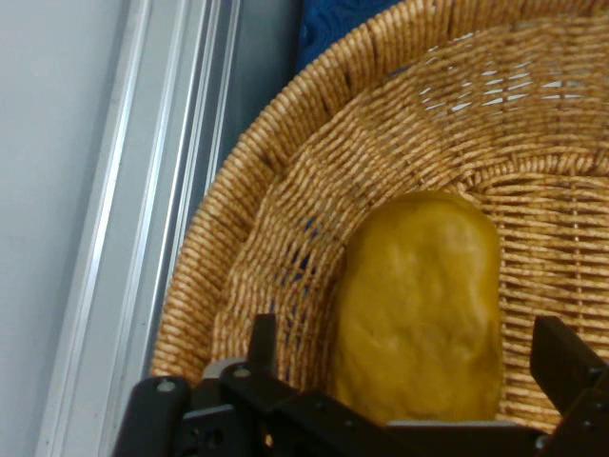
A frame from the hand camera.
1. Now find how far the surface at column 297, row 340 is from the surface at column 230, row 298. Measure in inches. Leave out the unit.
1.5
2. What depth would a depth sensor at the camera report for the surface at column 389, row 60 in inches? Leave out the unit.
7.8
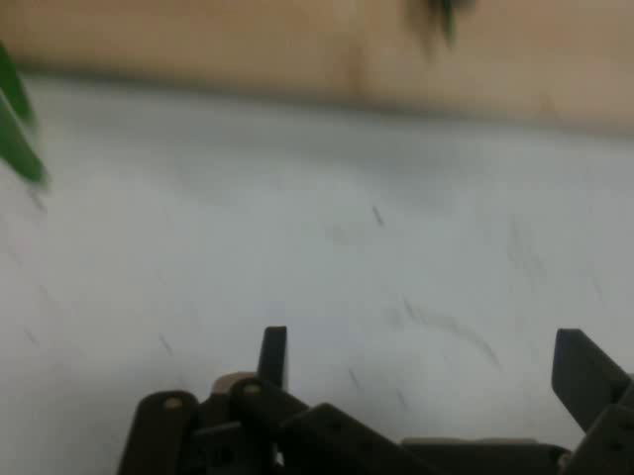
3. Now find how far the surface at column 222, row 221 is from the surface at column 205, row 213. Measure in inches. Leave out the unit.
0.3
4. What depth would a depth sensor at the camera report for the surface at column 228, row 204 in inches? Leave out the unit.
10.9
